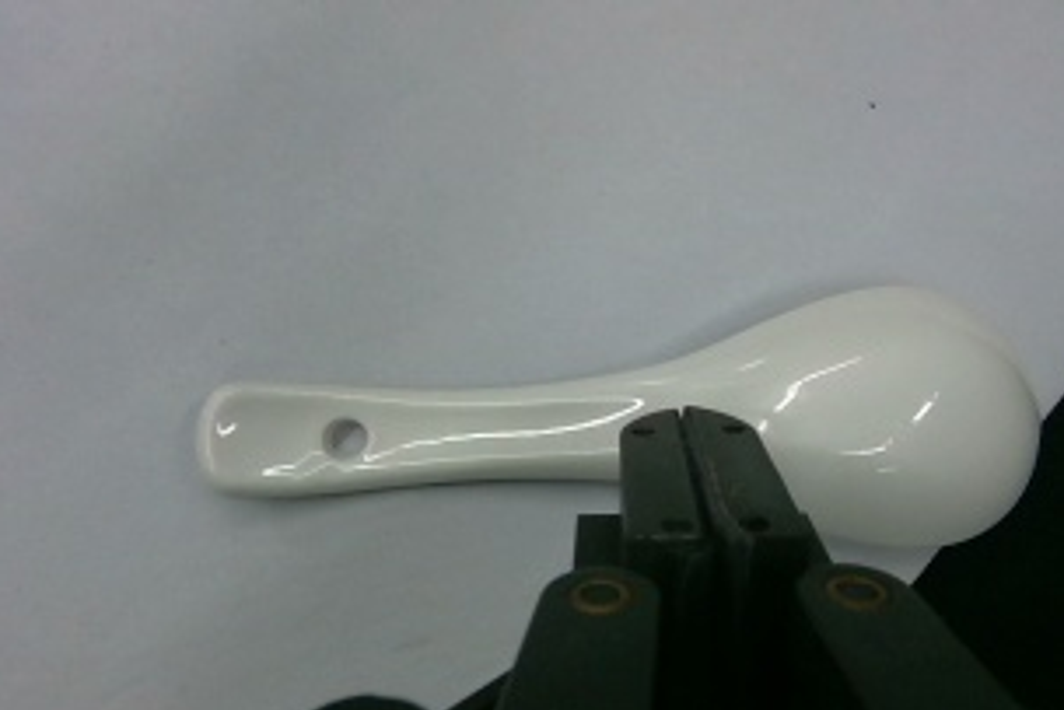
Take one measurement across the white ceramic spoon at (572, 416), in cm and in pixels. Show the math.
True span ≈ 12.8 cm
Endpoints: (201, 416), (1037, 416)
Span in pixels = 1037 - 201 = 836 px
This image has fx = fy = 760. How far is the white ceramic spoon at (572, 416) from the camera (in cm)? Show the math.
Depth = focal length * true span / span in pixels = 760 * 12.8 / 836 = 11.6 cm
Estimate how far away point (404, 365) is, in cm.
12.5
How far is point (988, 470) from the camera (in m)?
0.106
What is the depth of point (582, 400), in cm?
11.8
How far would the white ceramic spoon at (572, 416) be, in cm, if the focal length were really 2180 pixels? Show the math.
Depth = focal length * true span / span in pixels = 2180 * 12.8 / 836 = 33.4 cm
